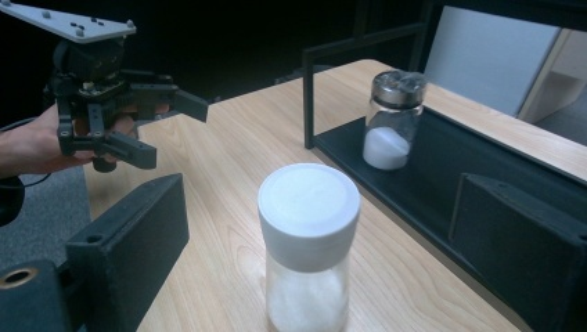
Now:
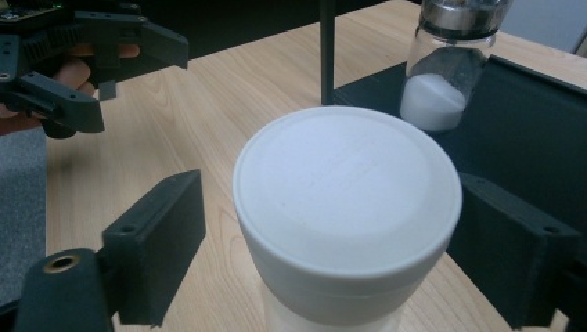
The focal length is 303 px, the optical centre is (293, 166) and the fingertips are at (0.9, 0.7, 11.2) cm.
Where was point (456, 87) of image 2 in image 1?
[403, 137]
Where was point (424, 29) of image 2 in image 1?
[374, 100]
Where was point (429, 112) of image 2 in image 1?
[383, 156]
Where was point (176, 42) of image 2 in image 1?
[199, 104]
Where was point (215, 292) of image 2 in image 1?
[227, 284]
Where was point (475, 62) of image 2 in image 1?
[413, 121]
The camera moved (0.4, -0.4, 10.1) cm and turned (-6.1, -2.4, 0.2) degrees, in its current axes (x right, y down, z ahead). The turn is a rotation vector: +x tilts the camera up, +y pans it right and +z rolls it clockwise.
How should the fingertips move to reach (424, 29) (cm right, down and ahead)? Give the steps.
Match in image 1: (374, 100)
Lens distortion: small
Corrected for the turn = (374, 100) rotated by (6.1, 2.4, -0.2) degrees = (390, 64)
Shift in y = 64 - 29 = 35 px
Pixels from centre = 64 - 166 = -102 px
Depth = (focal length · move down - pixels from centre · move ahead) / shift = (303 · (-0.4) - (-102) · 10.1) / 35 = (-121.2 - (-1030.2)) / 35 = 909 / 35 = 26.0 cm
Right of the camera ≈ 11.4 cm
Down from the camera ≈ -11.9 cm
Offset = (right, down, depth) - fingertips = (11.4, -11.9, 26.0) - (0.9, 0.7, 11.2) = (10.5, -12.6, 14.8) cm
If I closed now, would that point be between the fingertips? no
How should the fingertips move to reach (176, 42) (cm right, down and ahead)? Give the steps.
Match in image 1: (199, 104)
Lens distortion: small
Corrected for the turn = (199, 104) rotated by (6.1, 2.4, -0.2) degrees = (210, 71)
Shift in x = 210 - 176 = 34 px
Pixels from centre = 210 - 293 = -83 px
Depth = (focal length · move right - pixels from centre · move ahead) / shift = (303 · 0.4 - (-83) · 10.1) / 34 = (121.2 - (-838.3)) / 34 = 959.5 / 34 = 28.2 cm
Right of the camera ≈ -11.0 cm
Down from the camera ≈ -11.7 cm
Offset = (right, down, depth) - fingertips = (-11.0, -11.7, 28.2) - (0.9, 0.7, 11.2) = (-11.9, -12.4, 17.0) cm
If I closed now, would that point be between the fingertips? no
